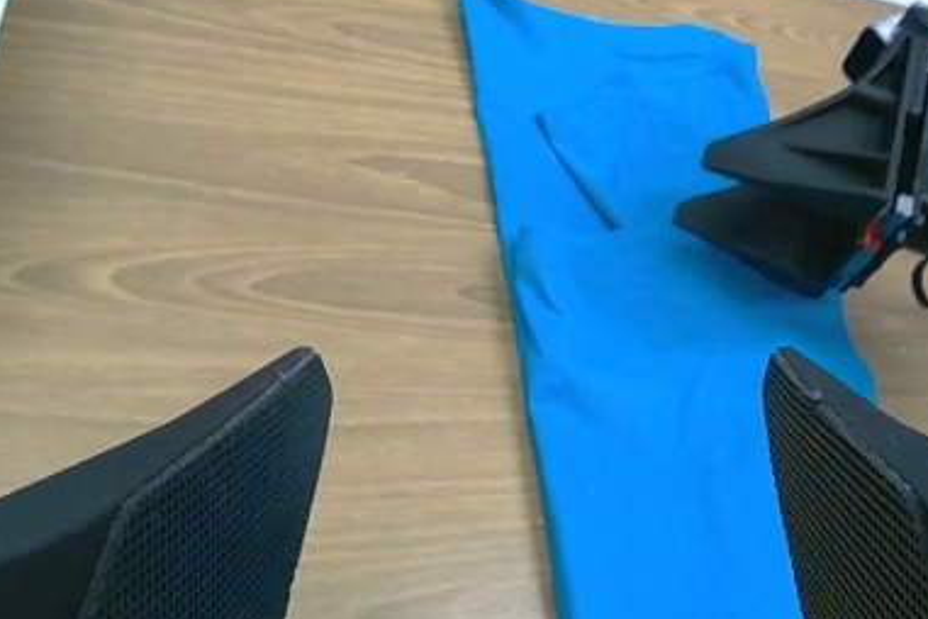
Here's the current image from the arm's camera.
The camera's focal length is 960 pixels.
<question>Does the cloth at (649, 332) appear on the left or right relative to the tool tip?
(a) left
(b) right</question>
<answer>(b)</answer>
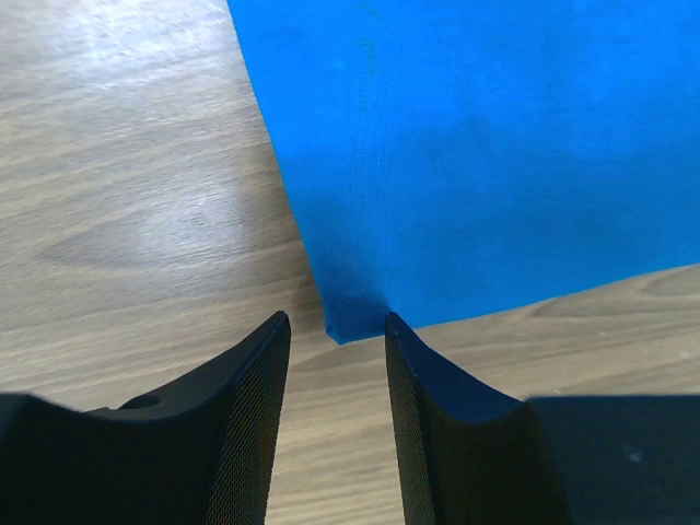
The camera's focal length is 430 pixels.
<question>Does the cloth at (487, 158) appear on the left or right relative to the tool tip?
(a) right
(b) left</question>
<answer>(a)</answer>
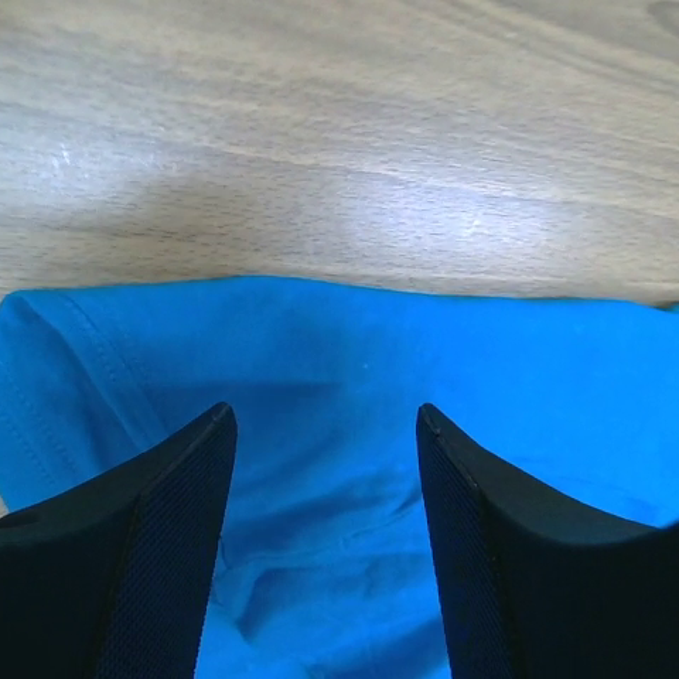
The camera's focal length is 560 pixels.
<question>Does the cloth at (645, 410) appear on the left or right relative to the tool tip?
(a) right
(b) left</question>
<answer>(a)</answer>
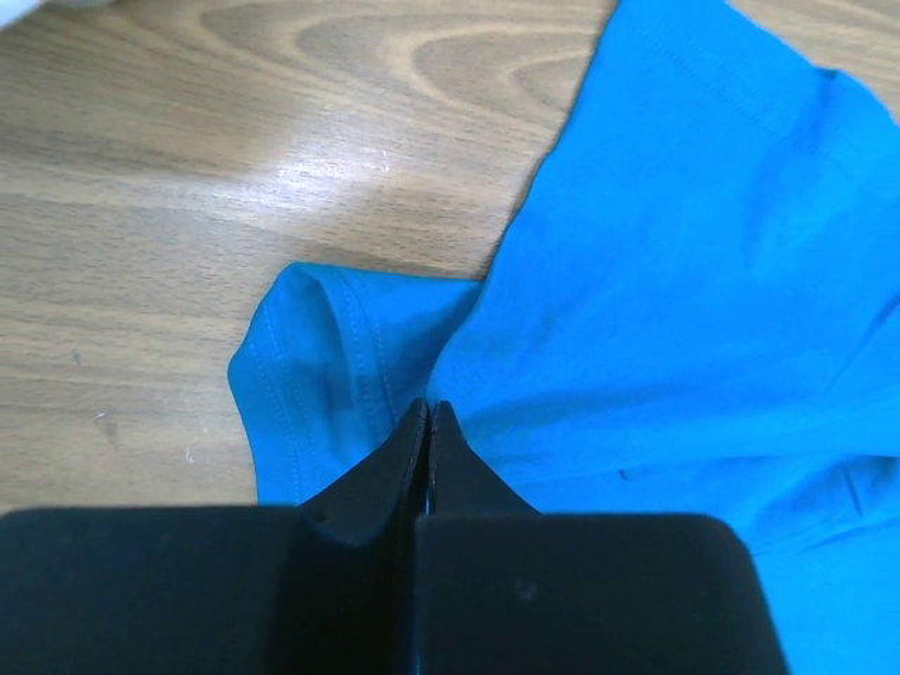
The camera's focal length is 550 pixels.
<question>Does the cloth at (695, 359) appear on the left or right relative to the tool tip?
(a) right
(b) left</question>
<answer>(a)</answer>
